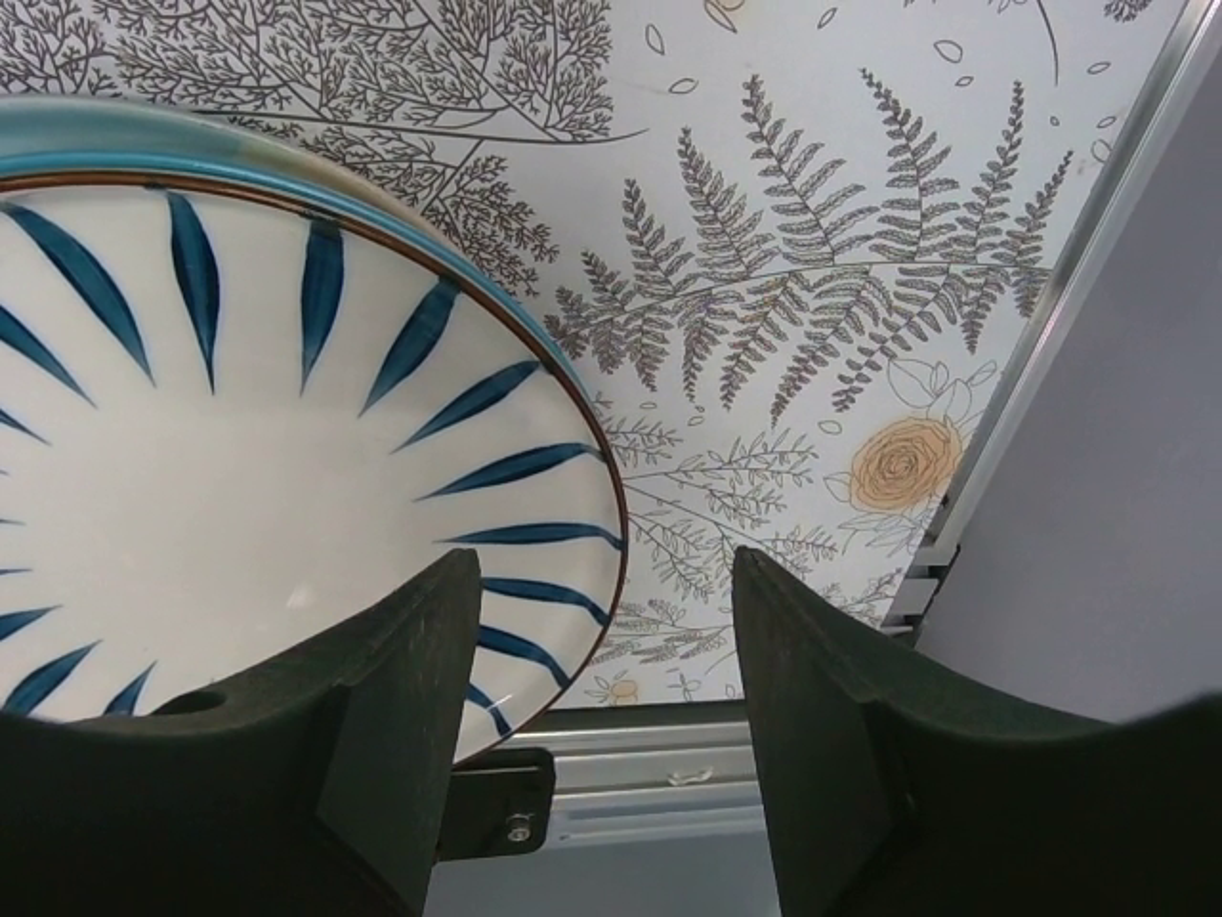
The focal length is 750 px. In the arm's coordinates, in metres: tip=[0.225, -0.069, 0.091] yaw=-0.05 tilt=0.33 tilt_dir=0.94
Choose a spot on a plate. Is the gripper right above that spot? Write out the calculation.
Plate: pixel (264, 405)
Where the gripper would land: (572, 437)
Gap right in the image ≈ -0.073 m
Gap up in the image ≈ 0.013 m
Image right, in the arm's axes = (cos(yaw), sin(yaw)) = (cos(-0.05), sin(-0.05)) = (0.999, -0.050)
Image up, in the arm's axes = (-sin(yaw), cos(yaw)) = (0.050, 0.999)
Move = gap right · image right + gap up · image up = -0.073 · (0.999, -0.050) + 0.013 · (0.050, 0.999) = (-0.072, 0.017) m
New position = tip + move = (0.225, -0.069) + (-0.072, 0.017) = (0.153, -0.052) m
Length of the move = √((-0.072)² + 0.017²) = 0.074 m
Lined up (within 0.02 m)? 0.074 ≥ 0.02, so no
